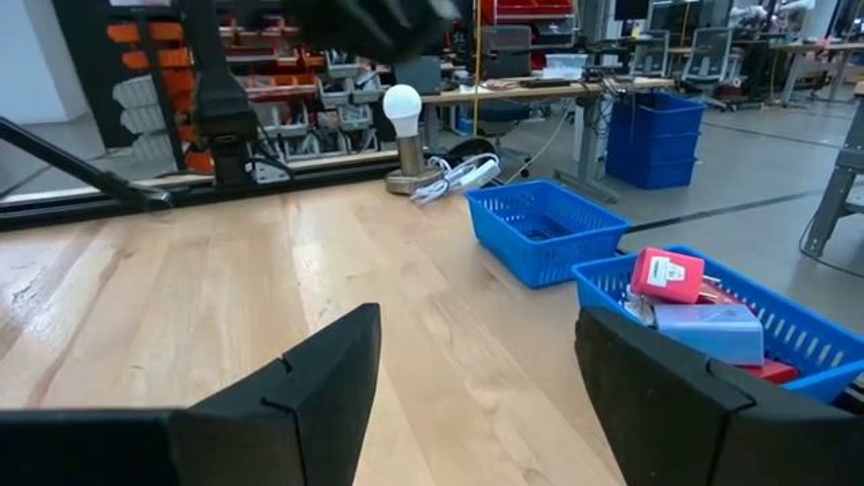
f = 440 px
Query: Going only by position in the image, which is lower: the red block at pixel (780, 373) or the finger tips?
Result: The red block at pixel (780, 373).
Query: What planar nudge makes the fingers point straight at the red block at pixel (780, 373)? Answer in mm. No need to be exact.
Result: Right by 194 millimetres and down by 104 millimetres.
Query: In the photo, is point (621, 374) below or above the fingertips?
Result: Below.
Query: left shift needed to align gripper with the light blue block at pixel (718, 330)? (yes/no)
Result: No.
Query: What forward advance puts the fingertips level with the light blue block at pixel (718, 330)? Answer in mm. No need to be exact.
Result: 131 millimetres.
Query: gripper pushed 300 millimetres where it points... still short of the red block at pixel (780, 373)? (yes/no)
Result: No.
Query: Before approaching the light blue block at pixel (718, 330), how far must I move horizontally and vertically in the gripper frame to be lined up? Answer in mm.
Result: Right by 161 millimetres and down by 84 millimetres.
